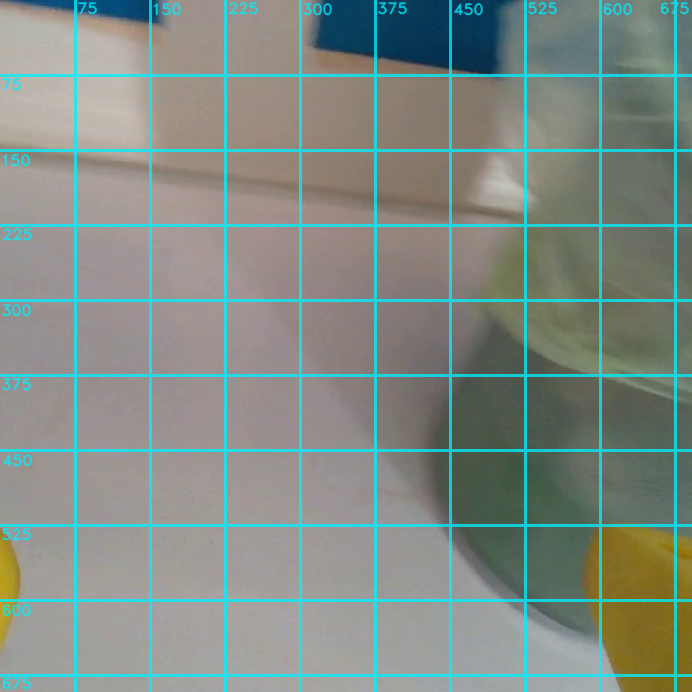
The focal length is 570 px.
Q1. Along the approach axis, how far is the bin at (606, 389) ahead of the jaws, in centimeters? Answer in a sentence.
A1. Moving straight along its axis, the tool tip reaches the level of the bin at (606, 389) after 12.1 cm.

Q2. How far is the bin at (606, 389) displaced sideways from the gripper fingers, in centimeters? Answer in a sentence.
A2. The TCP must translate sideways to align with the bin at (606, 389), by 12.1 cm to the right.

